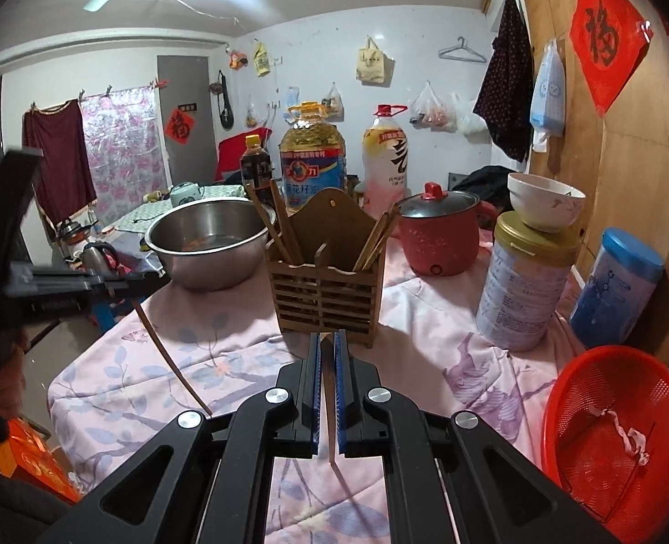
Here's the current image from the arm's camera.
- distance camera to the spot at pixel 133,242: 1.493 meters.
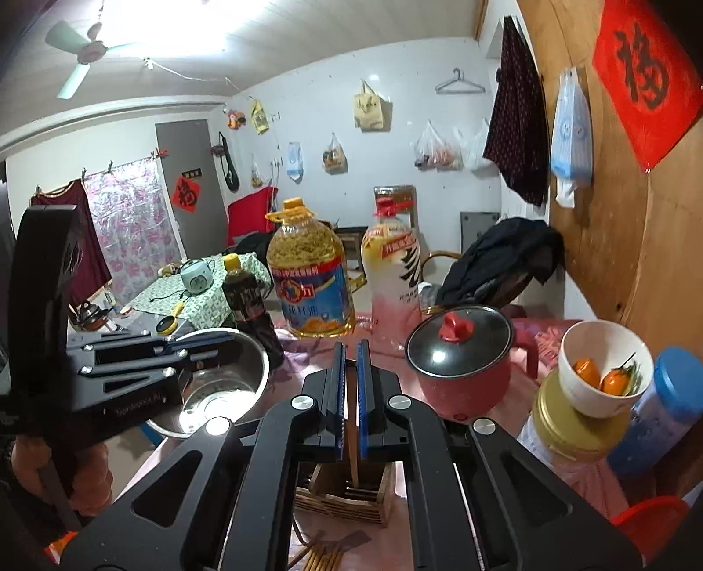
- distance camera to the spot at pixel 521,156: 0.822 meters.
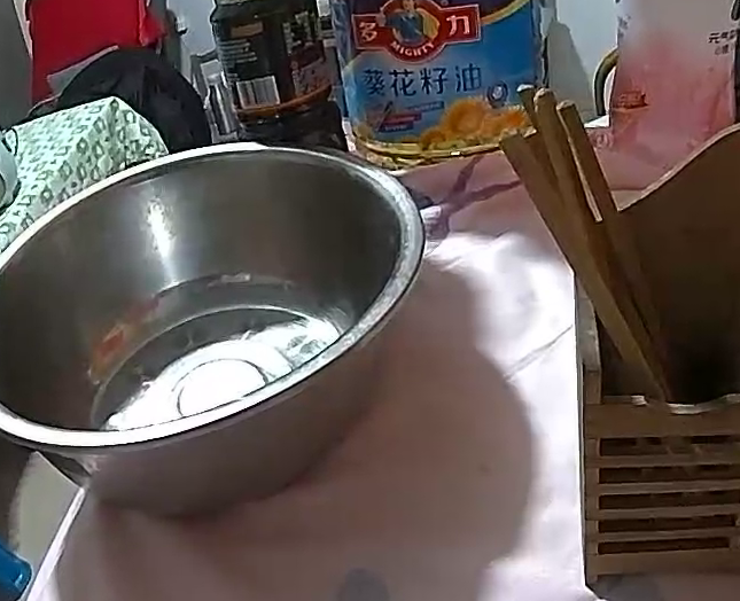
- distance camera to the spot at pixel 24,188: 1.603 meters.
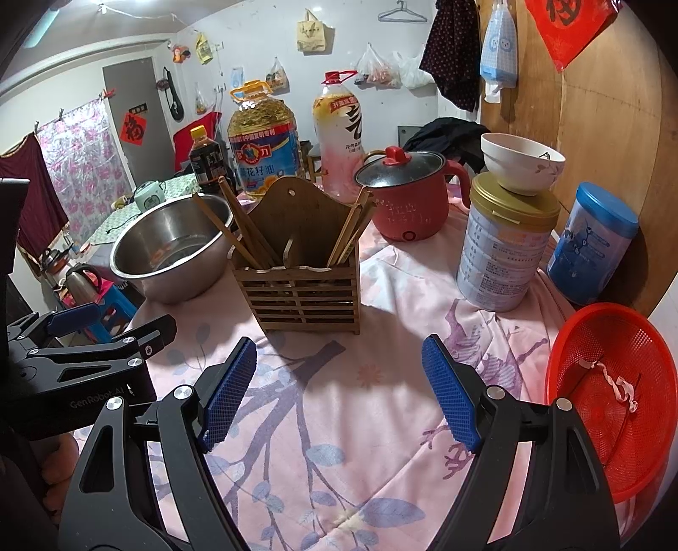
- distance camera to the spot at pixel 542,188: 0.226 meters.
